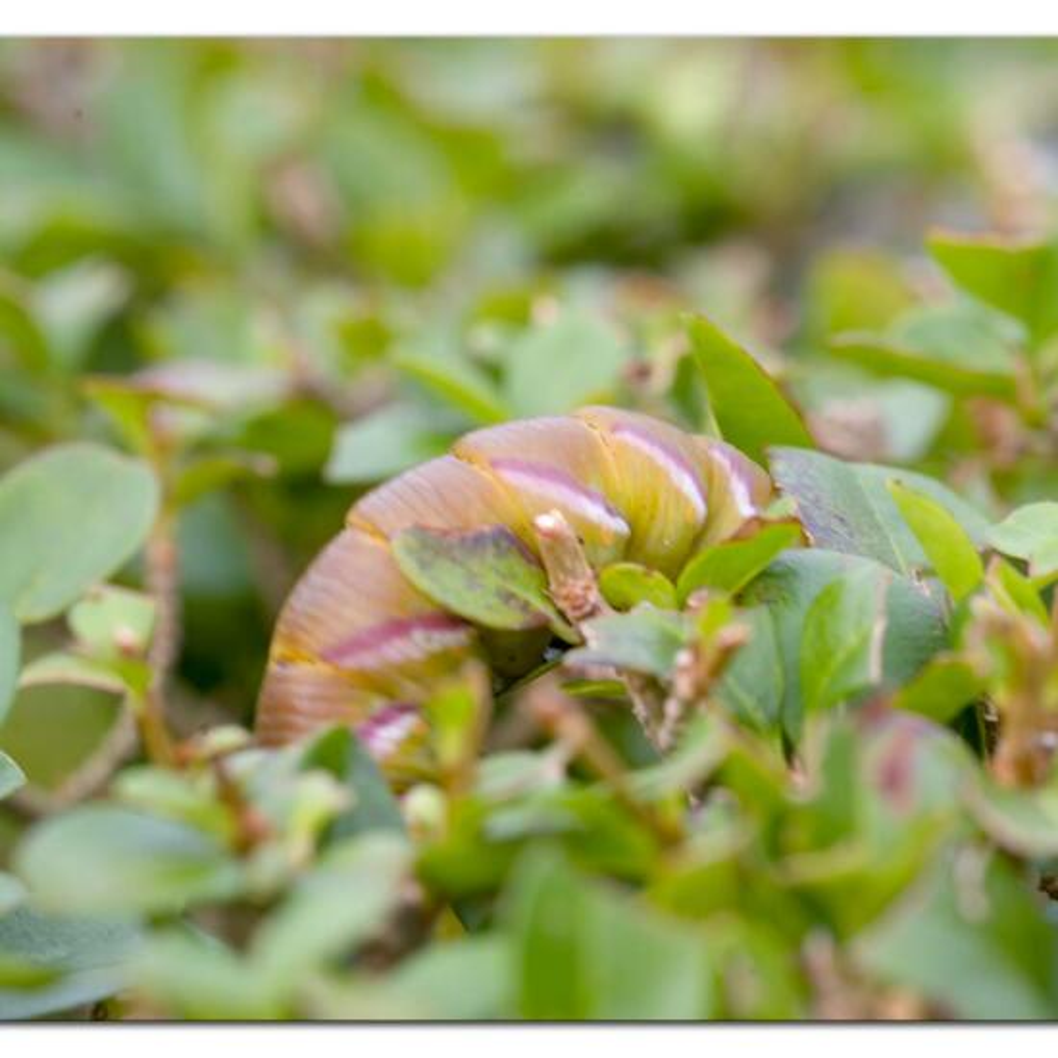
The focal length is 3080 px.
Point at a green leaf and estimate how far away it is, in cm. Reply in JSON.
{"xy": [122, 862], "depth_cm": 23.5}
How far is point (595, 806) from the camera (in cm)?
24.3
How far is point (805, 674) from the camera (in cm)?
26.3
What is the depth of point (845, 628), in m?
0.261
